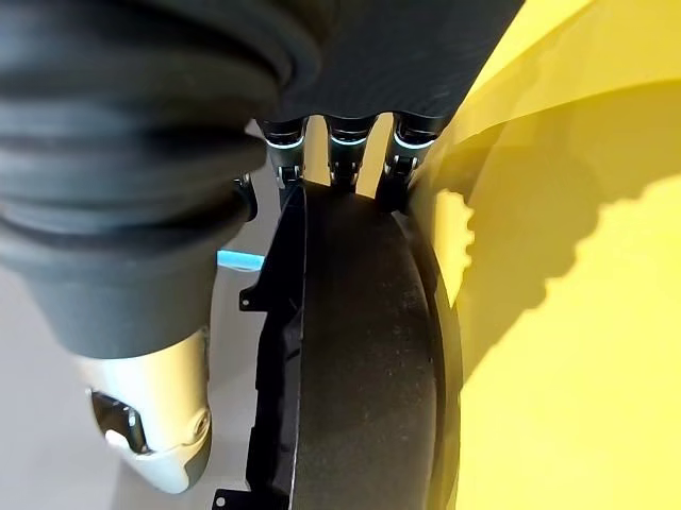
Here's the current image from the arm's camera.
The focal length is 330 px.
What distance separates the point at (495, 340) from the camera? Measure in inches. 4.4 inches
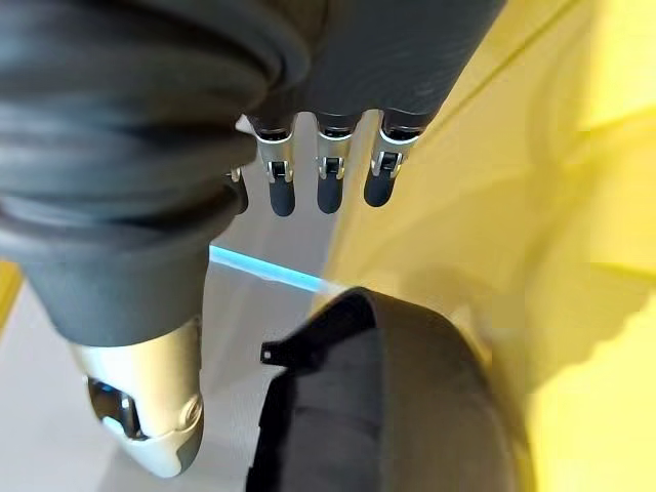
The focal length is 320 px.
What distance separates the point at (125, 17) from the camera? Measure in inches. 1.6 inches
